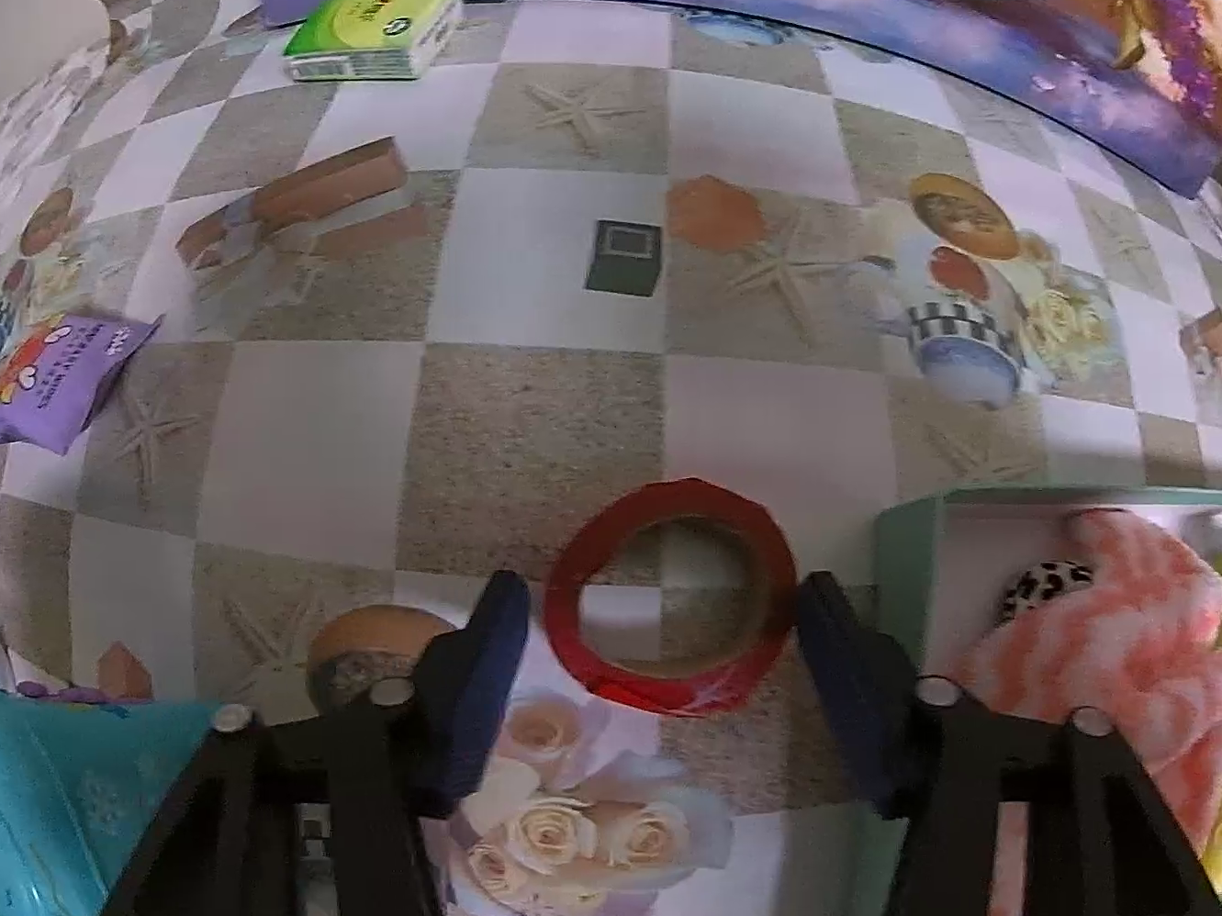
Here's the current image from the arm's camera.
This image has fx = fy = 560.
If the robot pushed the green tissue pack sideways toward the red tape roll, would it push to the left or right, as seen by the camera? Right
A vertical line sweeps across the photo from right to left. Which does it reach last, the green tissue pack or the red tape roll? The green tissue pack
Sorting the green tissue pack and the red tape roll by pixel row counted from the top, smallest first, which ends up first in the list: the green tissue pack or the red tape roll? The green tissue pack
